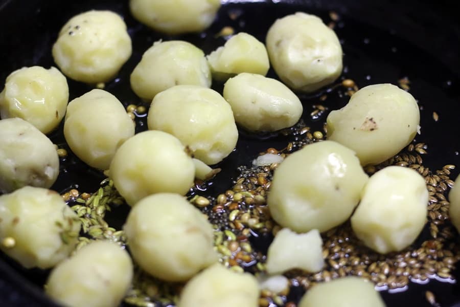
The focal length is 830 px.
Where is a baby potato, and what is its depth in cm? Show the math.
Pixel: (316, 188)
Endpoints: (274, 218), (357, 158)
Size in pixels = √((357 - 274)² + (218 - 158)²) = 102 px
Physical size ≈ 3.6 cm
Depth = focal length × physical size / size in pixels = 830 × 3.6 / 102 = 29.3 cm
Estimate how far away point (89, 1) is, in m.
0.38
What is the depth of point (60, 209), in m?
0.29
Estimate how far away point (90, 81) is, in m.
0.35
